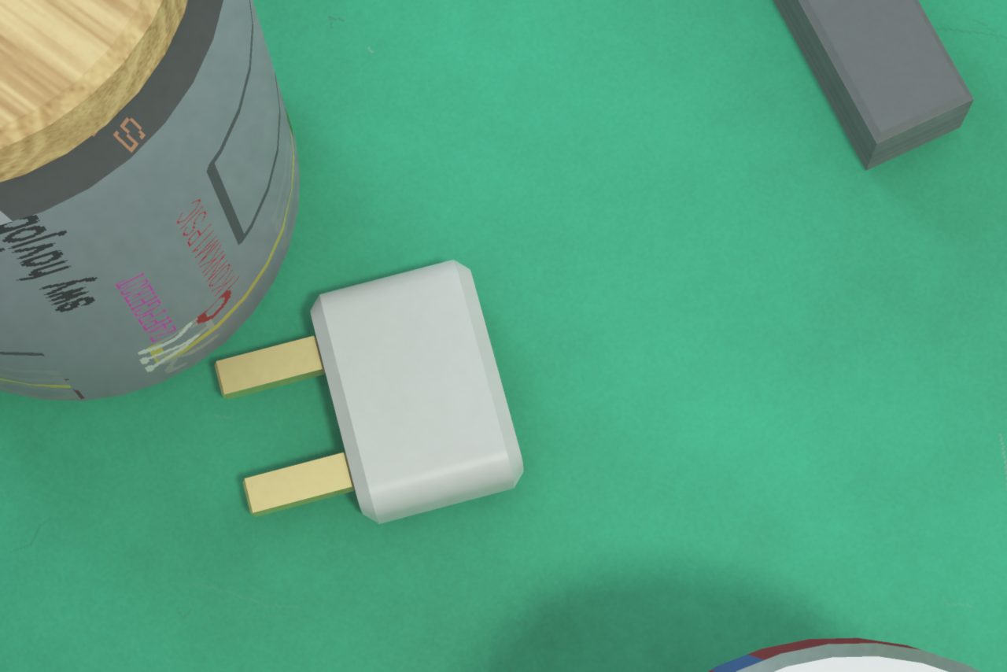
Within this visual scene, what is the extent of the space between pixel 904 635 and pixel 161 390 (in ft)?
0.459

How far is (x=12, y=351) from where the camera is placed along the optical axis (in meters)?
0.380

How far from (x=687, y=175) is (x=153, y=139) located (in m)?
0.134

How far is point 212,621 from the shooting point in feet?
1.339

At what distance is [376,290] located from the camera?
0.407m

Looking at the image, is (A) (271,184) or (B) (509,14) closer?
(A) (271,184)

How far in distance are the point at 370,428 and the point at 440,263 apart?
3.3 centimetres

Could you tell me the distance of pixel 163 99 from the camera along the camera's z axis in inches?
12.63

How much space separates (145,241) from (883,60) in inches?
5.64

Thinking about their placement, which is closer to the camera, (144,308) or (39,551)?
(144,308)

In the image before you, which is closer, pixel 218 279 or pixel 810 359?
pixel 218 279

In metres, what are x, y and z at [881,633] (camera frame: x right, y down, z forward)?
(0.066, 0.052, 0.405)

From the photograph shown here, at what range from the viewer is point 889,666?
0.299 metres

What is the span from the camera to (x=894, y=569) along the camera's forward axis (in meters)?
0.408

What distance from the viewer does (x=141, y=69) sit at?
1.023ft

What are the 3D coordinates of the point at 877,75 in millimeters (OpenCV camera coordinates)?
(67, -47, 414)

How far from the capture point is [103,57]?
0.994 ft
